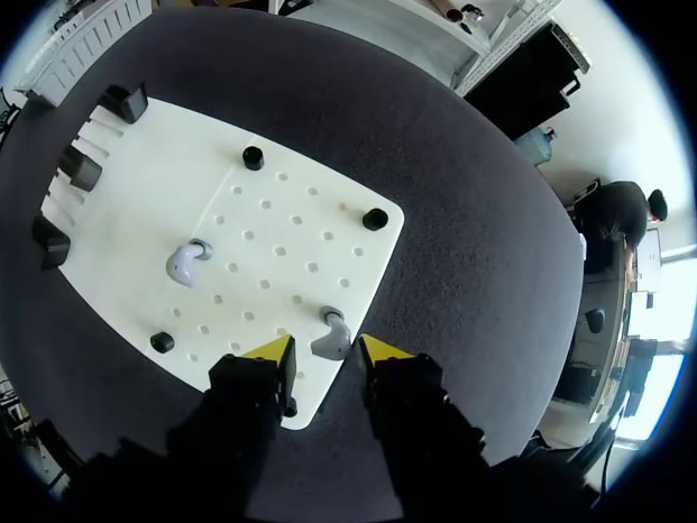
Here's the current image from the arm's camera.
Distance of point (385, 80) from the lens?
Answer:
6.6in
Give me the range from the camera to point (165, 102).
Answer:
4.3in
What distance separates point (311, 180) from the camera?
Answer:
5.4in
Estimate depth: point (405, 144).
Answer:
6.5in
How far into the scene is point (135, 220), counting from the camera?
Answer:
4.1in
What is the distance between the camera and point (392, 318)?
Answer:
5.9in
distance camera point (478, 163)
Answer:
7.3in
